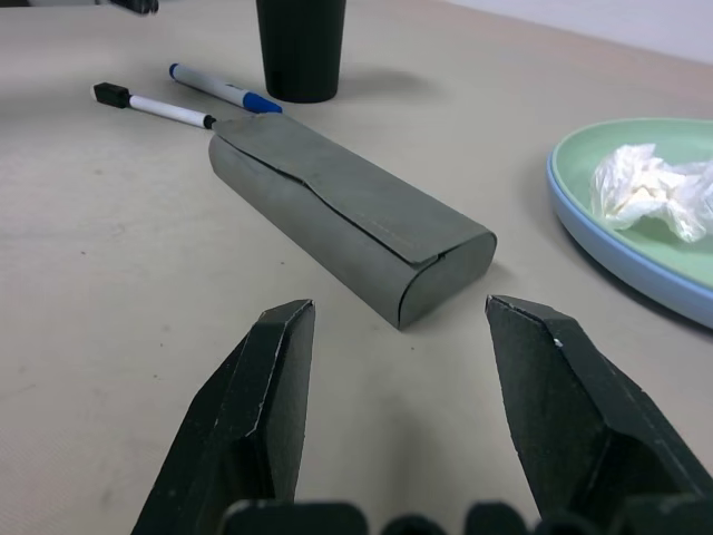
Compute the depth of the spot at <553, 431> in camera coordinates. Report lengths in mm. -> about 71 mm
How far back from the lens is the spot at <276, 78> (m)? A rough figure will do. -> about 0.28 m
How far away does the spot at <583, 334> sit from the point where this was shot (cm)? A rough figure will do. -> about 7 cm
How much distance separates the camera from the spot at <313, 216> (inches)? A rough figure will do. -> about 6 in
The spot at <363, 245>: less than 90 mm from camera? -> nope
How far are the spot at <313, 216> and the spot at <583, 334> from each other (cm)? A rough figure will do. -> about 11 cm
